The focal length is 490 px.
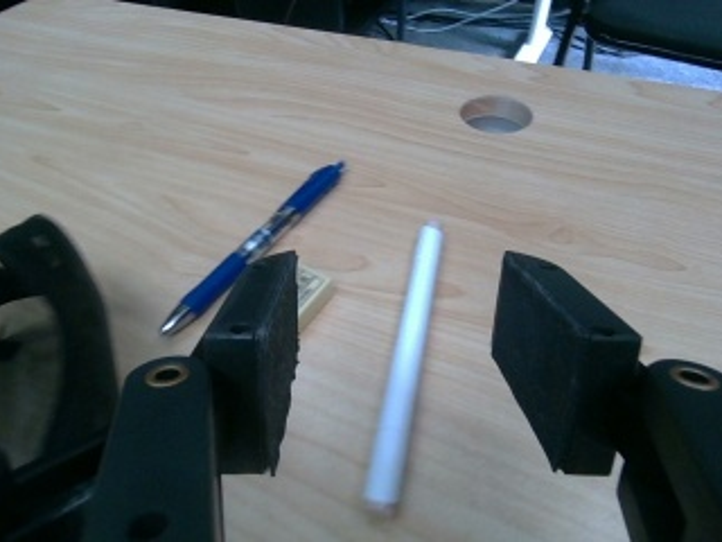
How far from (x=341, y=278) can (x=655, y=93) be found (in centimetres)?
27.7

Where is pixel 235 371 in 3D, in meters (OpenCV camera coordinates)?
(-0.019, 0.015, 0.072)

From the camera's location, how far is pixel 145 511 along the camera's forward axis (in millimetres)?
47

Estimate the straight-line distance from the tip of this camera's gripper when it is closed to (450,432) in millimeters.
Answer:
104

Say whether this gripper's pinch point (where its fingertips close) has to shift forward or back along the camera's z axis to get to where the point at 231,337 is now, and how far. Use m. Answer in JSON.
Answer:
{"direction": "back", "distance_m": 0.042}

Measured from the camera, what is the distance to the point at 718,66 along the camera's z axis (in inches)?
31.21

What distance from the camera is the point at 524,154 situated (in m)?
0.312

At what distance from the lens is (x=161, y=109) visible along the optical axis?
0.370 meters

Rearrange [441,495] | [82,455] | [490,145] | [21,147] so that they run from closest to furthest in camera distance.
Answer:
[82,455] < [441,495] < [490,145] < [21,147]

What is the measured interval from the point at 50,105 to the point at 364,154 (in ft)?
0.869

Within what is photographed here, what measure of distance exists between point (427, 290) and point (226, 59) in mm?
308

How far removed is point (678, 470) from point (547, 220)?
23.0cm

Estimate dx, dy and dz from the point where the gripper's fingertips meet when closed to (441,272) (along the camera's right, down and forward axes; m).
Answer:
(0.034, -0.006, 0.137)

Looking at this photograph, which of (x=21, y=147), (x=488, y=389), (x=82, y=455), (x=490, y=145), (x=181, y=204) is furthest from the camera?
(x=21, y=147)

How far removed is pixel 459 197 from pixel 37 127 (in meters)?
0.318

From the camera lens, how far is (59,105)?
383 millimetres

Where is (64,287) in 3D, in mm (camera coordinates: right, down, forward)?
(-102, 6, 165)

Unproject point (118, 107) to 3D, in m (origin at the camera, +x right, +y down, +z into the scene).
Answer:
(-0.190, -0.128, 0.377)

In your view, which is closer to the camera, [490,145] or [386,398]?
[386,398]

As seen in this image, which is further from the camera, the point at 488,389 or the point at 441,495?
the point at 488,389

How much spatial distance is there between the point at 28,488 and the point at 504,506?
15.8 centimetres

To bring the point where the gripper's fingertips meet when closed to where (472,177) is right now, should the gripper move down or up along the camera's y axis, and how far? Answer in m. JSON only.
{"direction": "up", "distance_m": 0.063}

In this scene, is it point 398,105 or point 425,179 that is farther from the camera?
point 398,105

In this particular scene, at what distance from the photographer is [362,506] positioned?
0.177 meters

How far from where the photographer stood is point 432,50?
0.415 metres

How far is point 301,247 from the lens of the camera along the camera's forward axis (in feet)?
0.872

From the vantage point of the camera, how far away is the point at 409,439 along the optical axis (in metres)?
0.192
